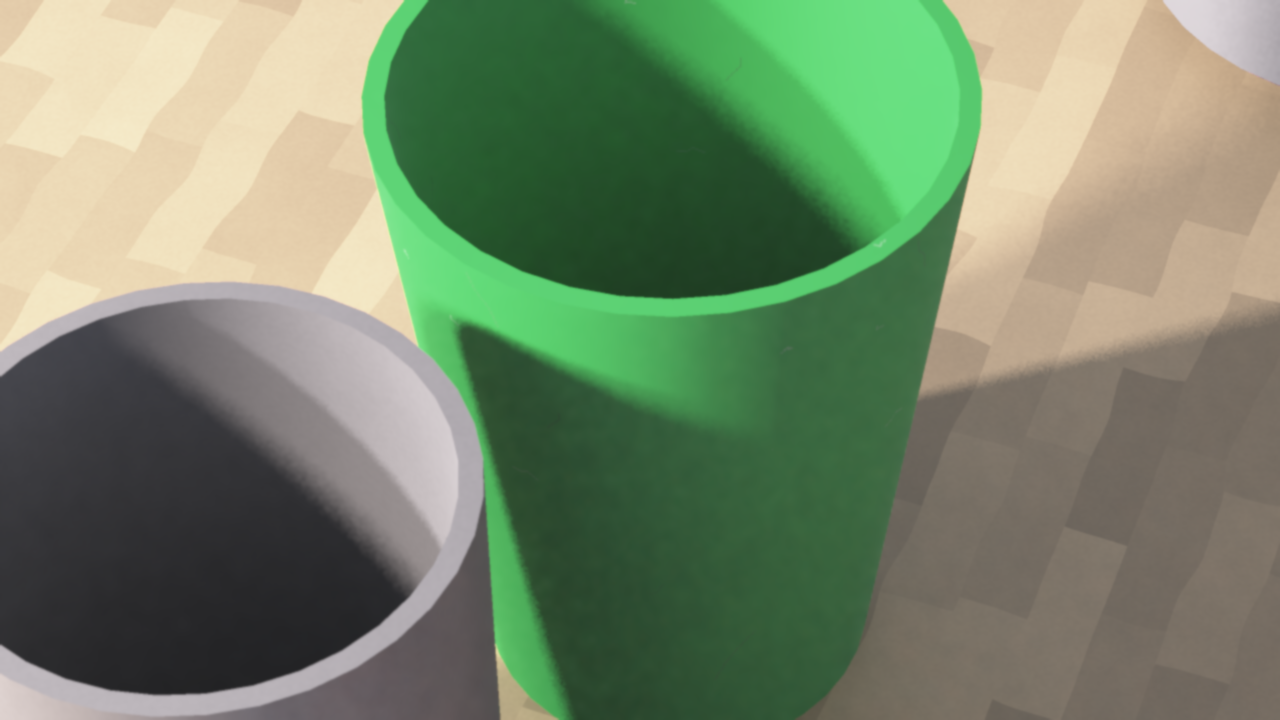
Question: Please tell me the depth of the point at 832,437 as seen from the camera.
Answer: 0.500 metres

Question: Quick one: depth of the cup seen at 686,420?
Answer: 0.485 metres

Question: How much distance separates the camera from the point at 842,20?
Answer: 0.523 metres

Question: What's the distance from my viewpoint to the point at 54,417?
Answer: 0.477 metres

